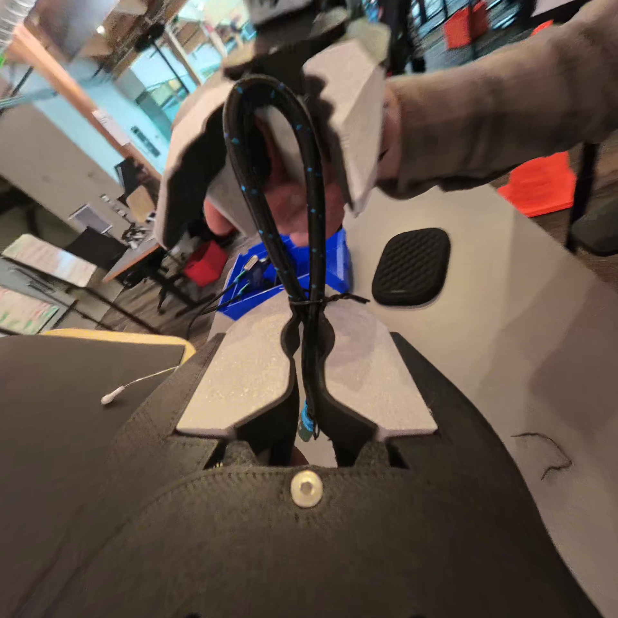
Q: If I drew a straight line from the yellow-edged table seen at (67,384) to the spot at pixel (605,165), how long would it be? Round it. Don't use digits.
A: Two hundred nine centimetres.
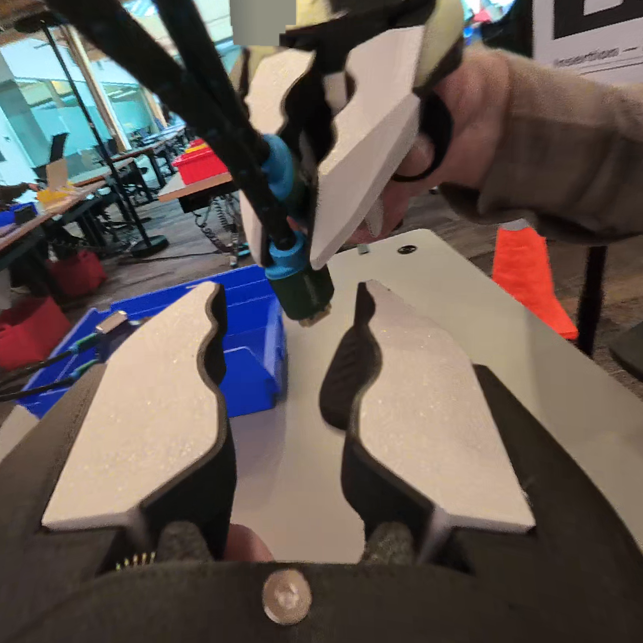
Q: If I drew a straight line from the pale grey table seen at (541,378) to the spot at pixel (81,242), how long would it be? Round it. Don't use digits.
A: Four hundred forty-three centimetres.
